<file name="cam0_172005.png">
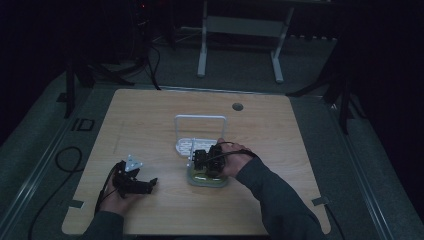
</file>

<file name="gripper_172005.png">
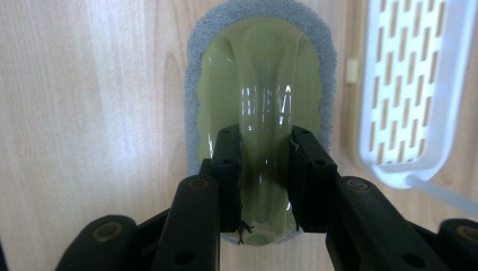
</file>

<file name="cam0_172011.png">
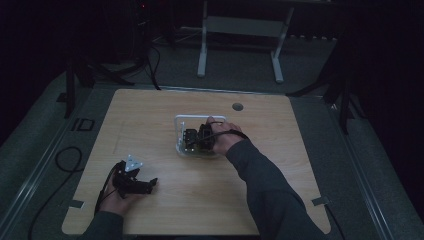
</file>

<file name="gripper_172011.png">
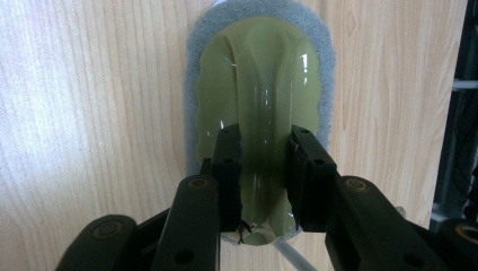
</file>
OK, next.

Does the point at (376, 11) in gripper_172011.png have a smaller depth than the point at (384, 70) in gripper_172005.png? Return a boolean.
false
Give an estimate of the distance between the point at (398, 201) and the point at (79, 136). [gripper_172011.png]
0.365m
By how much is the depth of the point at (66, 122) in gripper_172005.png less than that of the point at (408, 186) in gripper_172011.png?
0.169m
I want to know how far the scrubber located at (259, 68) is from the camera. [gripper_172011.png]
0.092m
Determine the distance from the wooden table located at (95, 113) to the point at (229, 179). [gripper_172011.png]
0.124m
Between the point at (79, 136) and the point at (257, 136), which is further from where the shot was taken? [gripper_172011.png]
the point at (79, 136)
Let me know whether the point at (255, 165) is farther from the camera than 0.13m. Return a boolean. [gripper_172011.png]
false
